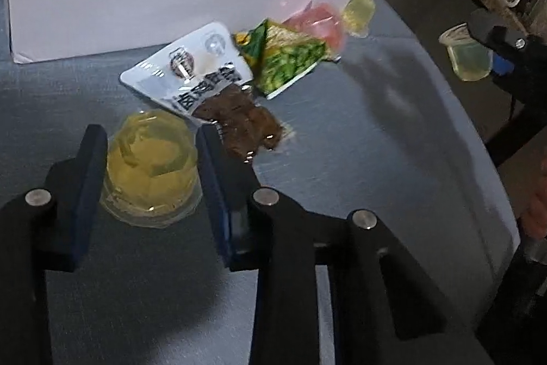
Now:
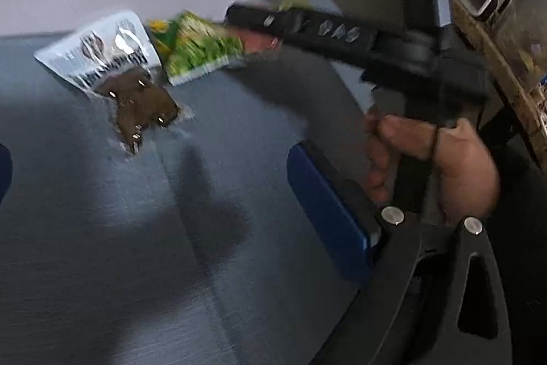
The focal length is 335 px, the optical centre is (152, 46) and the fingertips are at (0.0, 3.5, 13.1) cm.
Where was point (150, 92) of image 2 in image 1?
[252, 113]
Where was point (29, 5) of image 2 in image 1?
[102, 18]
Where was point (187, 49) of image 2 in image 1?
[280, 59]
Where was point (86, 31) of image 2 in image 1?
[175, 47]
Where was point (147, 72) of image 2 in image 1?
[243, 90]
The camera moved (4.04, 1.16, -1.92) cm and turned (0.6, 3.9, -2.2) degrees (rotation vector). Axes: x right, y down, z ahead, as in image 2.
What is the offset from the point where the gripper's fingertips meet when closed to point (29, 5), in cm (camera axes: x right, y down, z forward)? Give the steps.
Match in image 1: (102, 18)
Lens distortion: too large to triangulate
Estimated depth ≈ 18.7 cm
Right of the camera ≈ -7.3 cm
Down from the camera ≈ -2.5 cm
Offset = (right, down, depth) - fingertips = (-7.3, -2.5, 18.7) - (0.0, 3.5, 13.1) = (-7.3, -6.0, 5.6) cm
Would closing now pinch that exact spot? no
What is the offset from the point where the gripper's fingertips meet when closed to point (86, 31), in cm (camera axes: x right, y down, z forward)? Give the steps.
Match in image 1: (175, 47)
Lens distortion: small
With the camera's turn undone = (175, 47) rotated by (-0.6, -3.9, 2.2) degrees = (152, 51)
Parallax in x = 152 - 86 = 66 px
Pixels from centre = 152 - 152 = 0 px
Depth = (focal length × move right - pixels from centre × move ahead) / parallax = (335 × 4.04 - 0 × (-1.92)) / 66 = (1353.4 - 0) / 66 = 1353.4 / 66 = 20.5 cm
Right of the camera = (x - centre x) × depth / focal length = (86 - 152) × 20.5 / 335 = -4.0 cm
Down from the camera = (y - centre y) × depth / focal length = (31 - 46) × 20.5 / 335 = -0.9 cm
Offset = (right, down, depth) - fingertips = (-4.0, -0.9, 20.5) - (0.0, 3.5, 13.1) = (-4.0, -4.4, 7.4) cm
Would closing now pinch that exact spot? no
